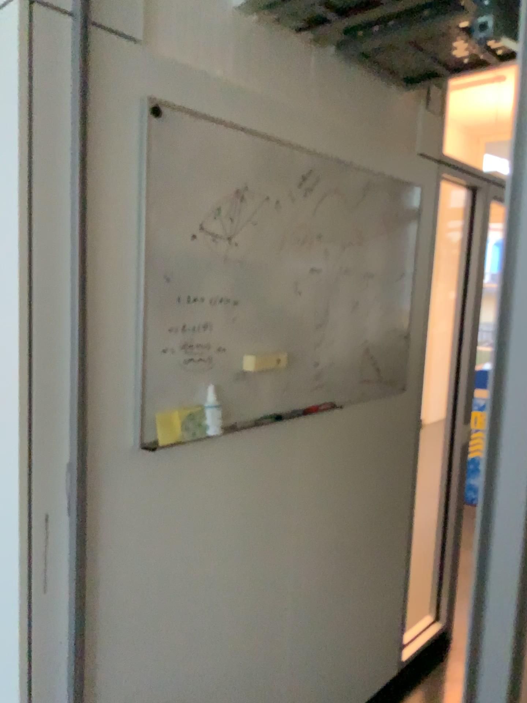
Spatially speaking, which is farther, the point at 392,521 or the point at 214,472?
the point at 392,521

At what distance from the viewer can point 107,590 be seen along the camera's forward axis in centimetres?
128

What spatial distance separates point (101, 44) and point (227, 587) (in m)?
1.36

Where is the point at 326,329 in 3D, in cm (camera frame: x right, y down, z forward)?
(20, -4, 175)

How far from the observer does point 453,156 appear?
2.57 m

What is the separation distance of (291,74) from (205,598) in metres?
1.43

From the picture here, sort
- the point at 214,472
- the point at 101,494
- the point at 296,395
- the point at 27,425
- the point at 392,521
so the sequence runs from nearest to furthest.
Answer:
1. the point at 27,425
2. the point at 101,494
3. the point at 214,472
4. the point at 296,395
5. the point at 392,521

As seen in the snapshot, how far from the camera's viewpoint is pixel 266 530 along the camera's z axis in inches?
66.1

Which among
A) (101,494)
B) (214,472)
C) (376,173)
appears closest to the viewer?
(101,494)

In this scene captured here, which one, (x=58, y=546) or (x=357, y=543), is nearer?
(x=58, y=546)

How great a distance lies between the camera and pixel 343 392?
186cm

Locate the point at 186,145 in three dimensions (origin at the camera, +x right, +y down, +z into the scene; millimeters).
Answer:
(-170, -444, 1287)

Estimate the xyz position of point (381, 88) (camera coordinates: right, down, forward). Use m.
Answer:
(0.39, -0.85, 1.90)

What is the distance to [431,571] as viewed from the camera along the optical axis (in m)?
2.72

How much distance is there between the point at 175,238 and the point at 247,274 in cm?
25

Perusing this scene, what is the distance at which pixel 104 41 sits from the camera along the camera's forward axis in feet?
3.71

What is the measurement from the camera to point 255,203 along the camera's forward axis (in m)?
1.47

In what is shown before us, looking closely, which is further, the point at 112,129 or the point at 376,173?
the point at 376,173

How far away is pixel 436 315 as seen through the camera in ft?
11.3

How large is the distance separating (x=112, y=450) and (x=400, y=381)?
123 centimetres

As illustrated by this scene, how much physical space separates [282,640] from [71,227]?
141cm

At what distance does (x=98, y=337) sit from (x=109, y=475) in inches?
12.1

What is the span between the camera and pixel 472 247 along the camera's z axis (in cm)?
257
